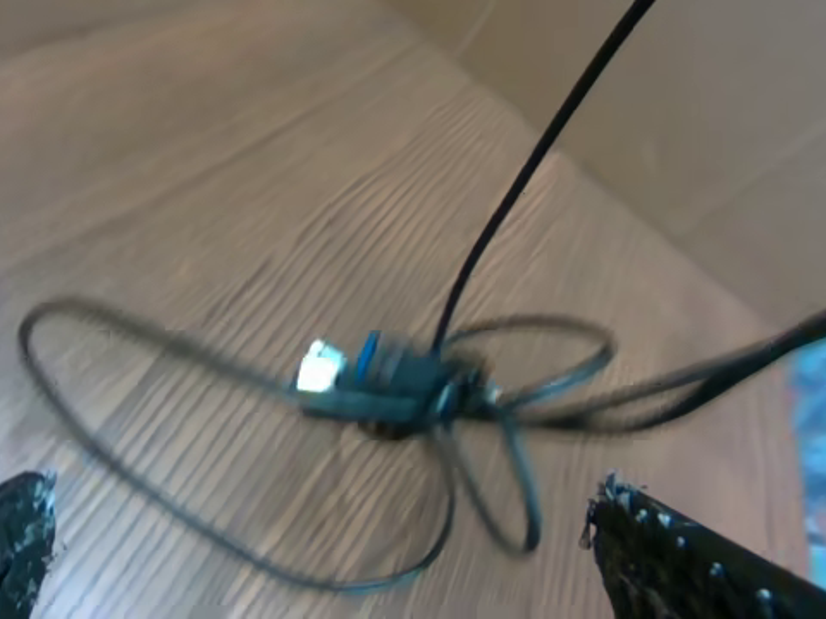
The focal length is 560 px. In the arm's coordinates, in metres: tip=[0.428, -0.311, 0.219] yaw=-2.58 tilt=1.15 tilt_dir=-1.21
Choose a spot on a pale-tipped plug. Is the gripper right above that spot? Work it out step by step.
Pale-tipped plug: pixel (322, 365)
Spot straight below the gripper: below the picture
Gap right in the picture ≈ 0.091 m
Gap up in the picture ≈ 0.172 m
Picture right, in the arm's axes = (cos(yaw), sin(yaw)) = (cos(-2.58), sin(-2.58)) = (-0.846, -0.533)
Picture up, in the arm's axes = (-sin(yaw), cos(yaw)) = (0.533, -0.846)
Move = gap right × picture right + gap up × picture up = 0.091 × (-0.846, -0.533) + 0.172 × (0.533, -0.846) = (0.015, -0.194) m
Target = tip + move = (0.428, -0.311) + (0.015, -0.194) = (0.443, -0.505) m
Distance to move = √(0.015² + (-0.194)²) = 0.195 m
Lined up (within 0.02 m)? 0.195 ≥ 0.02, so no
